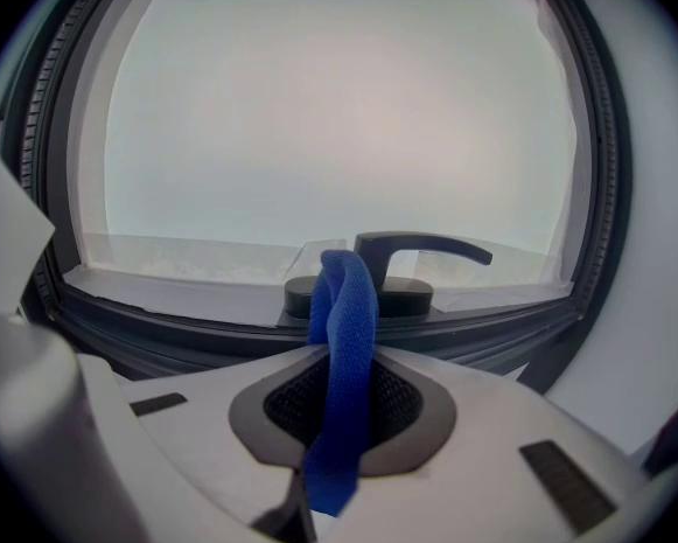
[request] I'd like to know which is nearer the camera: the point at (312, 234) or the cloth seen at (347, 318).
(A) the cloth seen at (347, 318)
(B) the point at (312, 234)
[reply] (A)
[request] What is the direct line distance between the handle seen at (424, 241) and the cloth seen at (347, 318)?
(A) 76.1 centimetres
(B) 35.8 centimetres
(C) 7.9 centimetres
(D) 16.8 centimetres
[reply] (C)
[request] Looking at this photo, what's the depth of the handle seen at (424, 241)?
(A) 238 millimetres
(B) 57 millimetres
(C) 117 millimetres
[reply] (C)
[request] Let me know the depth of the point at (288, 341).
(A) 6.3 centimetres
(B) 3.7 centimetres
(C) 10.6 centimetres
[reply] (C)
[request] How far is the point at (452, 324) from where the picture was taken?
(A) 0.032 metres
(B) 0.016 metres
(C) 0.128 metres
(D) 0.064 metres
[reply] (C)
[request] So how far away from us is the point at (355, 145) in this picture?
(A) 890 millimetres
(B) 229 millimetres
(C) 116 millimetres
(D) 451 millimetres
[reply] (C)
